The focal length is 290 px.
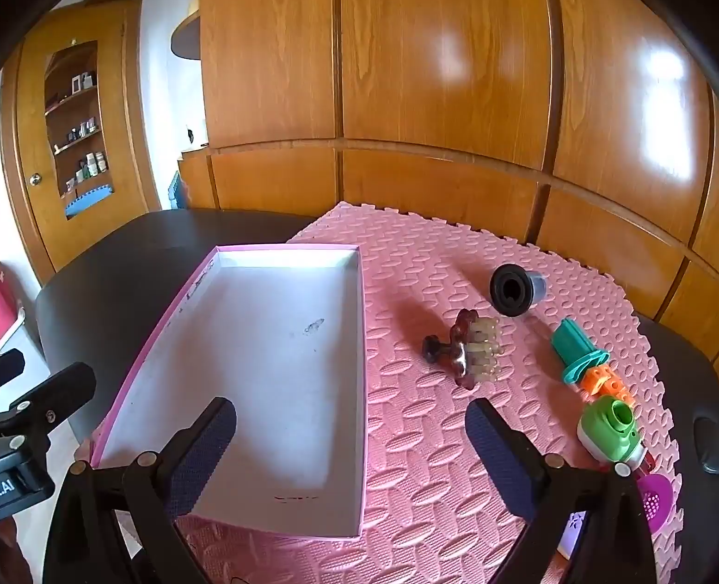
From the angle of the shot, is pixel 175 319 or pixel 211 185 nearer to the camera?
pixel 175 319

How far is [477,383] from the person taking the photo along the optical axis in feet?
0.721

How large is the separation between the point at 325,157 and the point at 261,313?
381 millimetres

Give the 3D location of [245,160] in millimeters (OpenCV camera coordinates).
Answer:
(-265, -317, 587)

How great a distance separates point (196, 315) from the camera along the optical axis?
26.6cm

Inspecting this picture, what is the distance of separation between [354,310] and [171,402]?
193mm

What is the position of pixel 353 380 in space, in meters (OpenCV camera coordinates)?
(-0.004, 0.070, 0.216)

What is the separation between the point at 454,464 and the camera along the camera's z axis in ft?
0.537

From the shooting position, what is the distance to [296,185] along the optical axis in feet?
1.902

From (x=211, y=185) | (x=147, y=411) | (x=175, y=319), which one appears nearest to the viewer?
(x=147, y=411)

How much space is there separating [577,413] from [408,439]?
16.7 centimetres

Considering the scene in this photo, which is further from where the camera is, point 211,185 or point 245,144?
point 211,185

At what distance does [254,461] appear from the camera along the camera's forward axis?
0.156 m

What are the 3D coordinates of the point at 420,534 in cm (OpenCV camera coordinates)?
(3.9, 14.5, 12.3)

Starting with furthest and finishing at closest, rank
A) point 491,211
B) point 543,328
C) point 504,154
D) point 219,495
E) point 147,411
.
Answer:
point 491,211, point 504,154, point 543,328, point 147,411, point 219,495

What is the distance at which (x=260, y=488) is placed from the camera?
0.141 meters

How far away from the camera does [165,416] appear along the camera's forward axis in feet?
0.561

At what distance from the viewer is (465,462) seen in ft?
0.541

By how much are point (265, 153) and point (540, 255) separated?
59.1 centimetres

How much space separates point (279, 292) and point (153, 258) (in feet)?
1.219

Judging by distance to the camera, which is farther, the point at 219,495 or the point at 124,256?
the point at 124,256

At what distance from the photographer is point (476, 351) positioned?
19.0 centimetres

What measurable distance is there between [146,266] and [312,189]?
0.375 m
